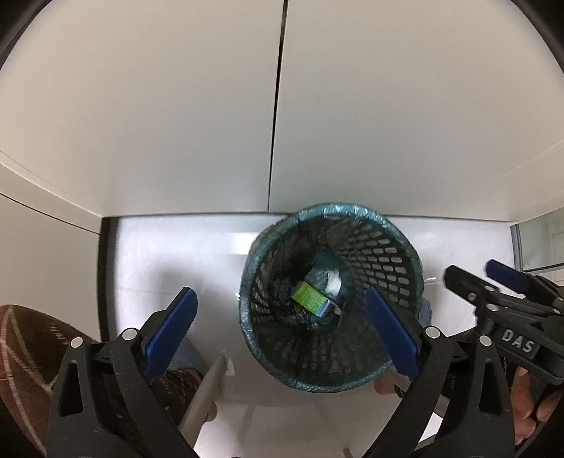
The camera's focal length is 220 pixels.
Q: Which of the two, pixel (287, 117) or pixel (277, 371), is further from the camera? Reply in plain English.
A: Of pixel (287, 117) and pixel (277, 371), the more distant from the viewpoint is pixel (277, 371).
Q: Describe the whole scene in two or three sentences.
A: The camera looks down past two open gripper fingers with blue pads at a dark round basket with holes in its sides, standing on a pale floor. A few small items, one of them green and yellow, lie inside the basket. Smooth pale panels fill the top of the view, and part of a person's hand and some dark patterned fabric show near the edges.
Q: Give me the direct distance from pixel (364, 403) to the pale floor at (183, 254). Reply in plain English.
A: A straight line from pixel (364, 403) to the pale floor at (183, 254) would be 69 cm long.
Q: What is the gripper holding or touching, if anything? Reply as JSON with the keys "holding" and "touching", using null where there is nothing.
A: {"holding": null, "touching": null}
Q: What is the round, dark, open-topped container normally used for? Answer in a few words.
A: Holding small items or rubbish
